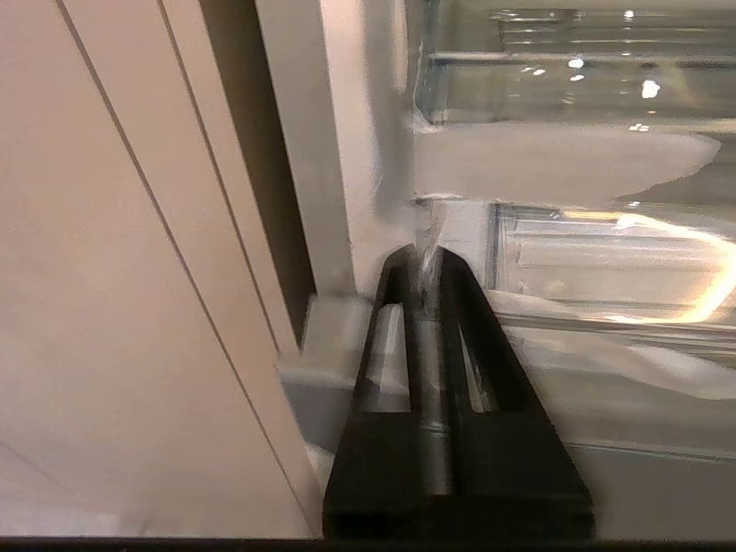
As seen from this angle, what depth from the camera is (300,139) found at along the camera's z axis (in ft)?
0.835

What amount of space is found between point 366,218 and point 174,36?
0.134 metres

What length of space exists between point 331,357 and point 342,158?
0.109 metres

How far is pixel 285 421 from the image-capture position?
0.531 metres

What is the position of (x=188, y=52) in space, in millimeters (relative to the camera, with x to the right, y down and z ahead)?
(-92, -115, 256)

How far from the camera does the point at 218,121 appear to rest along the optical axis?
0.939 ft

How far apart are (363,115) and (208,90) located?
9.1 centimetres

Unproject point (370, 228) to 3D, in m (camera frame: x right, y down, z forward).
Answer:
(0.002, -0.028, 0.291)

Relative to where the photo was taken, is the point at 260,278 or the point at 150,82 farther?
the point at 260,278

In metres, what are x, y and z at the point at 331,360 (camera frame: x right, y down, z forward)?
(-0.020, 0.047, 0.278)

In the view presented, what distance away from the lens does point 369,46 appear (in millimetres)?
221

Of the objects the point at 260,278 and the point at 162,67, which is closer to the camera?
the point at 162,67

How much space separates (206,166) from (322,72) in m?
0.109

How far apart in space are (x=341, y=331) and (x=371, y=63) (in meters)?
0.147

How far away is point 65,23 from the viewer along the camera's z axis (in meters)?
0.246

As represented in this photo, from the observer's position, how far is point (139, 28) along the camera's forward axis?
0.245 metres

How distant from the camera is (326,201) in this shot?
279 millimetres

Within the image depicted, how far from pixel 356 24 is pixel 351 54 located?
0.013 meters

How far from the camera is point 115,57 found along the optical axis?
0.839 ft

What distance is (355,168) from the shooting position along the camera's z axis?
26.6 centimetres
